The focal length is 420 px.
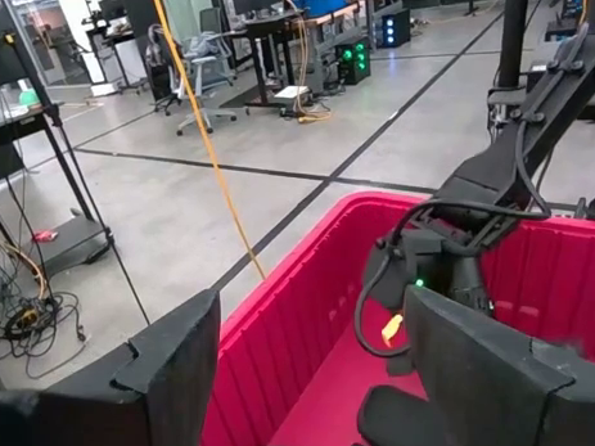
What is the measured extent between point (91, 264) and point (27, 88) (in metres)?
1.157

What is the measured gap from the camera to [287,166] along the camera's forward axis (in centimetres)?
355.7

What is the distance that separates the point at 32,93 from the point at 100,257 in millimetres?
1109

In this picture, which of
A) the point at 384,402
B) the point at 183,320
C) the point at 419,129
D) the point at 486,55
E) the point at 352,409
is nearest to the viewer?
the point at 183,320

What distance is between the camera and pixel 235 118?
4.980 metres

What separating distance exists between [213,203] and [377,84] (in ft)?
9.756

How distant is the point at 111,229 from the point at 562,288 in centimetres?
310.2

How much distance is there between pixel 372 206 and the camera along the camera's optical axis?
62.9 centimetres

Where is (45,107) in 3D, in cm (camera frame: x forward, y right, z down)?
(231.0, -145.8, -66.9)

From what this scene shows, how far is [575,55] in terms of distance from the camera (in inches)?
17.45

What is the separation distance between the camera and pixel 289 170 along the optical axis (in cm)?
349.6

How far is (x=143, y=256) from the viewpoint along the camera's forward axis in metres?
2.705

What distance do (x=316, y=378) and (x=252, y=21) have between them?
14.797ft

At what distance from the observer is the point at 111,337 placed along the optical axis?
82.05 inches

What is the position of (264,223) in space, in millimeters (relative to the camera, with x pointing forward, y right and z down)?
(2846, -233, 1)

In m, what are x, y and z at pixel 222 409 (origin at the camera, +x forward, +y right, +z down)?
(0.445, -0.082, 0.203)

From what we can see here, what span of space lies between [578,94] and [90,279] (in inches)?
107.22

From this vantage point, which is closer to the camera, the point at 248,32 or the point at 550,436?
the point at 550,436

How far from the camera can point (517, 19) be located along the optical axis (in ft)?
3.513

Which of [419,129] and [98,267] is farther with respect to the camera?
[419,129]

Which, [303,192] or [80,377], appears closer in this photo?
[80,377]

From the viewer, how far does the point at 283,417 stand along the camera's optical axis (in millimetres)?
562

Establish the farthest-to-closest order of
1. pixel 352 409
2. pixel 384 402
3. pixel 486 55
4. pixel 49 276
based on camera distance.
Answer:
pixel 486 55 > pixel 49 276 > pixel 352 409 > pixel 384 402
